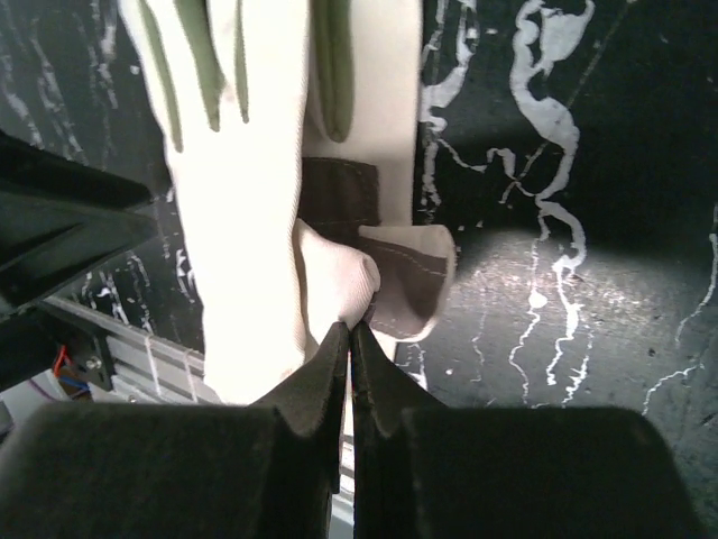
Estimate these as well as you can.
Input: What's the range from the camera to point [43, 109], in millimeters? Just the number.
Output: 325
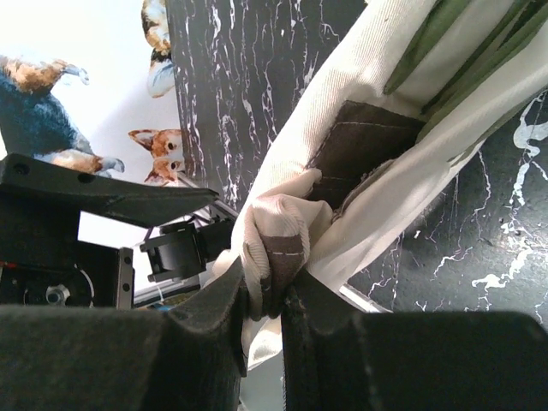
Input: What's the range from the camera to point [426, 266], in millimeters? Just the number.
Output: 274
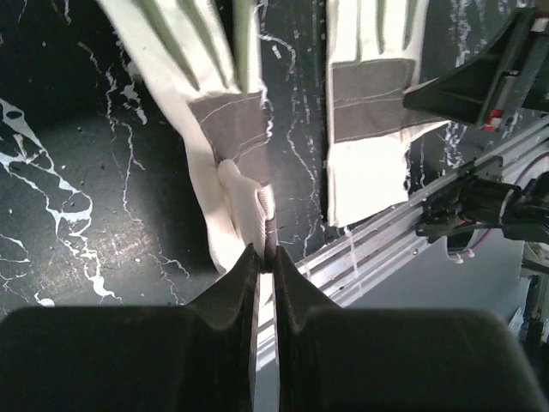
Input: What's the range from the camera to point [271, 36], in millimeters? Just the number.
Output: 266
